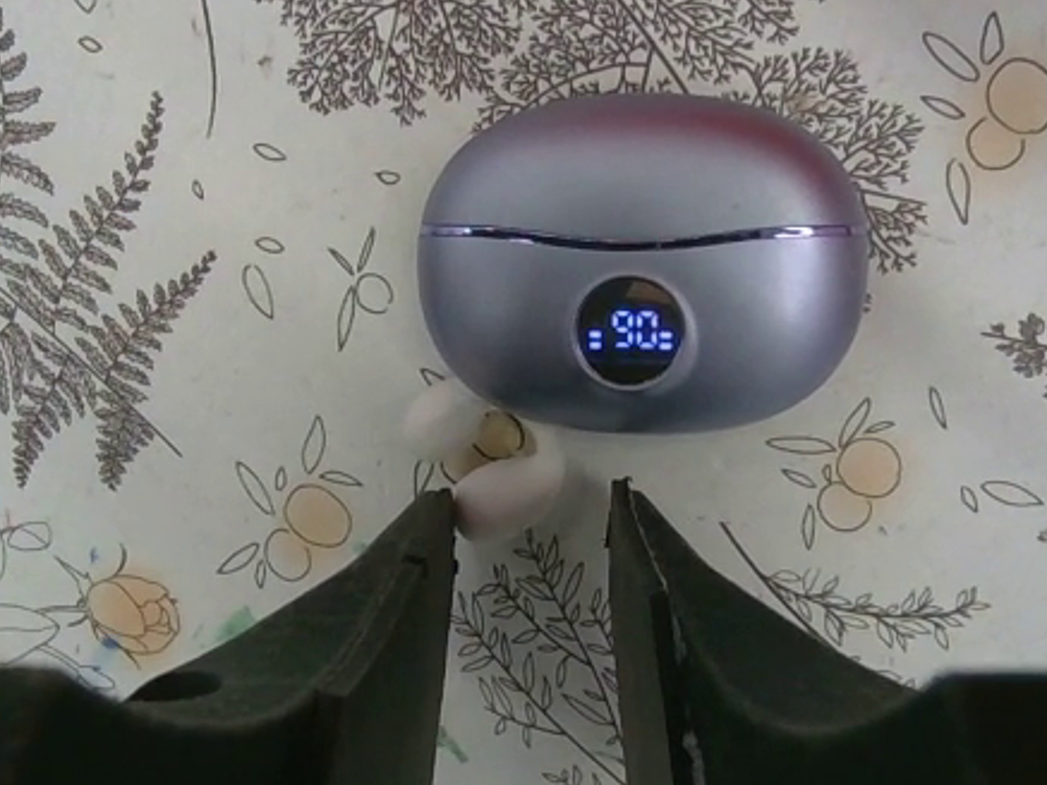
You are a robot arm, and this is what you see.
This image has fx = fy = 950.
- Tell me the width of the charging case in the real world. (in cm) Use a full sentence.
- The charging case has a width of 6.1 cm.
